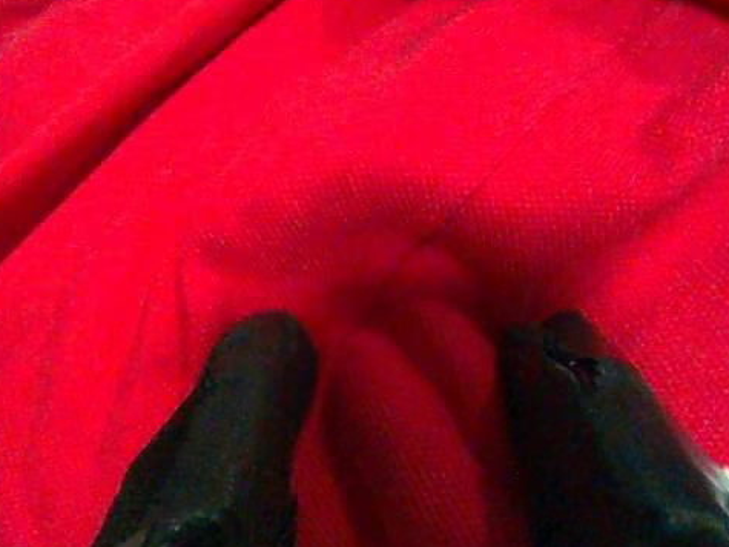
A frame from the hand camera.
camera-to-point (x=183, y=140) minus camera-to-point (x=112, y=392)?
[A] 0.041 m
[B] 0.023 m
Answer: [B] 0.023 m
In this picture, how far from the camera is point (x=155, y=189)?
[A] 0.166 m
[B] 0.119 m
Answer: [B] 0.119 m
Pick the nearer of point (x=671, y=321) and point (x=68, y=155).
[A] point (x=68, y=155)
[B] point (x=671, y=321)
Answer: [B] point (x=671, y=321)
